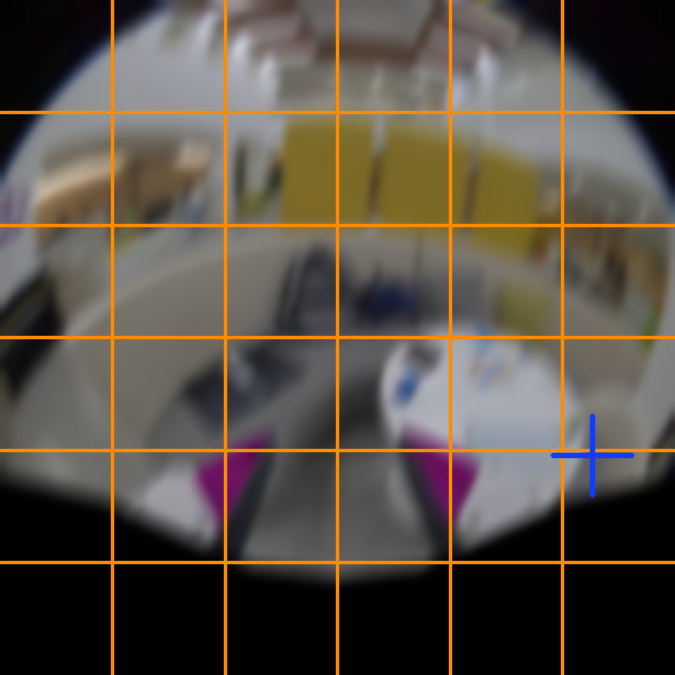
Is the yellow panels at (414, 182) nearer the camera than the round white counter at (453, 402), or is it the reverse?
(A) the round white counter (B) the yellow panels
A
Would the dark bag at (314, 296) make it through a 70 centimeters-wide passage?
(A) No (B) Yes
B
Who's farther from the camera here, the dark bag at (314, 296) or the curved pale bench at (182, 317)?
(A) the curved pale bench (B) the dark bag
B
